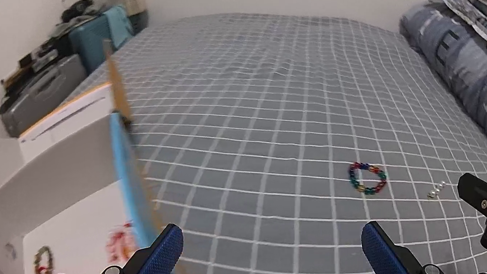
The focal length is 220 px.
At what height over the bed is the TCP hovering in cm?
About 13.6 cm.

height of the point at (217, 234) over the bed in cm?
About 0.0 cm.

